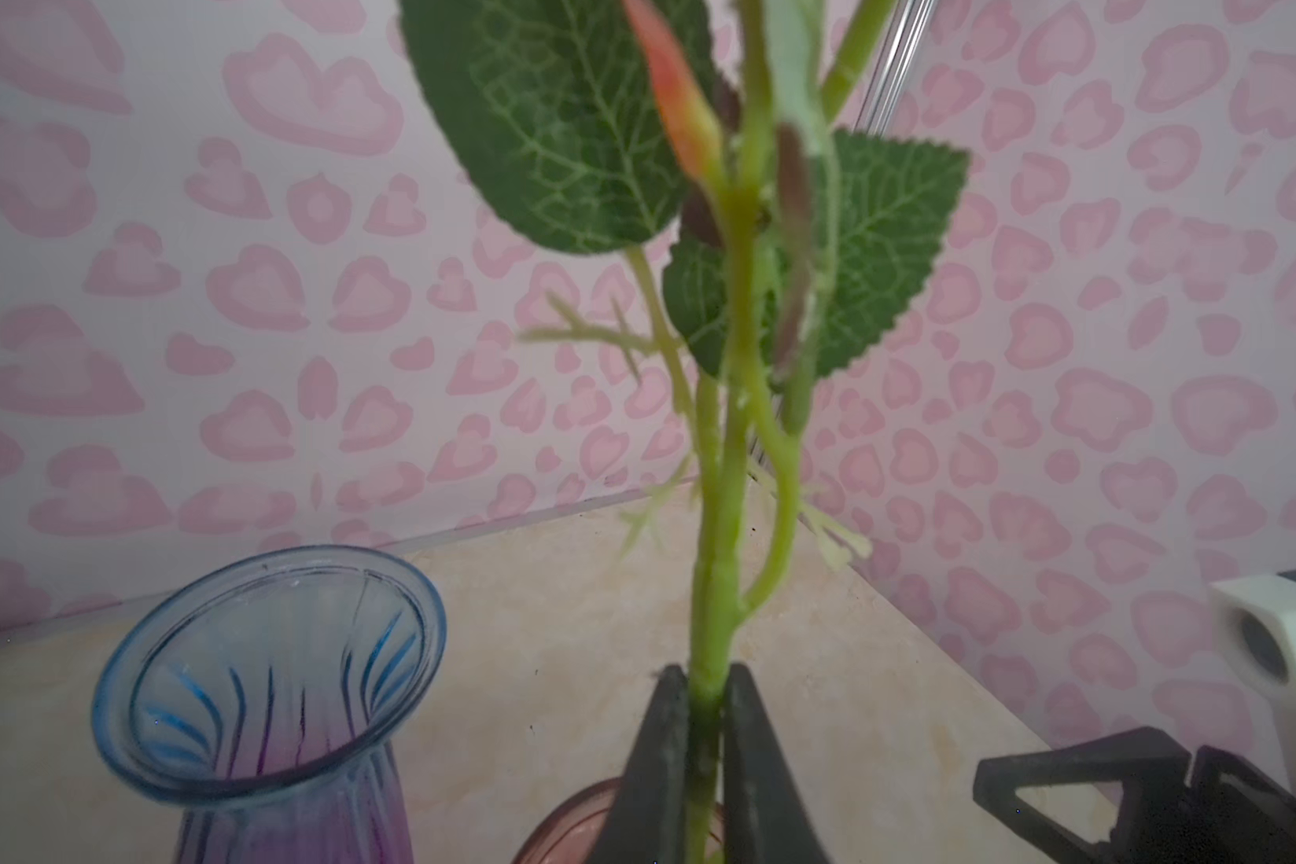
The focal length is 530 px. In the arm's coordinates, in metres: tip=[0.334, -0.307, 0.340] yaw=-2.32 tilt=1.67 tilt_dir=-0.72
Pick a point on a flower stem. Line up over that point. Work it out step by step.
Flower stem: at (722, 492)
Going straight down, the gripper lands at: (705, 689)
Error right in the picture ≈ -0.009 m, after correcting for the viewing angle (in raw pixels, the point is right of the landing spot)
Error up in the picture ≈ -0.001 m
Picture right, in the arm's axes = (cos(yaw), sin(yaw)) = (cos(-2.32), sin(-2.32)) = (-0.681, -0.732)
Picture up, in the arm's axes = (-sin(yaw), cos(yaw)) = (0.732, -0.681)
Move = error right · picture right + error up · picture up = -0.009 · (-0.681, -0.732) + (-0.001) · (0.732, -0.681) = (0.005, 0.007) m
Target = tip + move = (0.334, -0.307) + (0.005, 0.007) = (0.339, -0.300) m
Distance to move = √(0.005² + 0.007²) = 0.009 m
Lined up before moving (within 0.02 m)? 0.009 < 0.02, so yes
